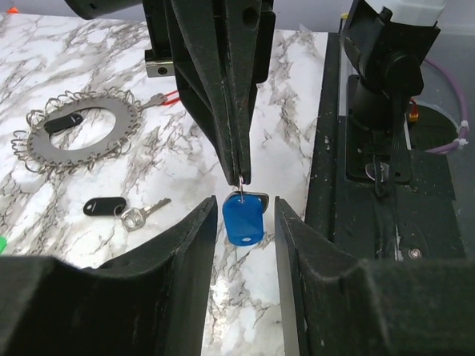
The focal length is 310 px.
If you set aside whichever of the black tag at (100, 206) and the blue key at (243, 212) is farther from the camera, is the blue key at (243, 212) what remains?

yes

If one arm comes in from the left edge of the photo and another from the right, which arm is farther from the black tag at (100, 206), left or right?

right

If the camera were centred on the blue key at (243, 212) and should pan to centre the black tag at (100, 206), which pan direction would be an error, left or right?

right

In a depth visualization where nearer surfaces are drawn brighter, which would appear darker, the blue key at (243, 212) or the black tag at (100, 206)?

the black tag

